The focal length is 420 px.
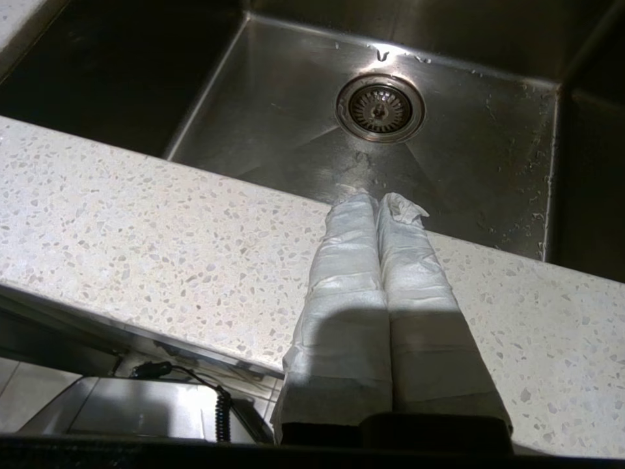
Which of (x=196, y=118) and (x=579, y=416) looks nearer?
(x=579, y=416)

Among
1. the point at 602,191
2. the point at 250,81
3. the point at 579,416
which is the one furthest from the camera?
the point at 250,81

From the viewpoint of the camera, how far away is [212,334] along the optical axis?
0.688 ft

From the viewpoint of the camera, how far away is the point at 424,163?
0.532m

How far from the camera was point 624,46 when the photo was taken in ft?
1.465

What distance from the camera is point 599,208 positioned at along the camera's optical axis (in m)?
0.409

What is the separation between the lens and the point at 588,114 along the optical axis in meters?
0.484

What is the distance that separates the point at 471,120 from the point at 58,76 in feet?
1.561

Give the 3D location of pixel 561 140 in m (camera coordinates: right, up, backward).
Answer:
(0.331, 0.125, -0.537)

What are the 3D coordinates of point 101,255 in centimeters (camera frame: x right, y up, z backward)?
(-11.5, -1.2, -23.5)

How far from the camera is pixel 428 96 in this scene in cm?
57.8

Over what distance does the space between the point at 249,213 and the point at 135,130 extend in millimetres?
301

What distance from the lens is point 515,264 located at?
0.231 meters

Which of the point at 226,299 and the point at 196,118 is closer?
the point at 226,299

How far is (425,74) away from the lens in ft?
1.949

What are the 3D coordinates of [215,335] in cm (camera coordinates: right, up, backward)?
(-4.8, -5.0, -20.9)

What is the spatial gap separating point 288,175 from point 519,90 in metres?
0.355

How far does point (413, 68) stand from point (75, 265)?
1.724 ft

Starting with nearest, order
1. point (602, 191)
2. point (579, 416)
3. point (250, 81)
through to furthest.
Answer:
point (579, 416) → point (602, 191) → point (250, 81)

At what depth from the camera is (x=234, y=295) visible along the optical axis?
21.6 centimetres

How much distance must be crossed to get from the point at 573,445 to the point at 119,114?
460 mm

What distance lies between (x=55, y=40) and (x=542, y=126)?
0.563 metres

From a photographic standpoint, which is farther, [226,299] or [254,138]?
[254,138]
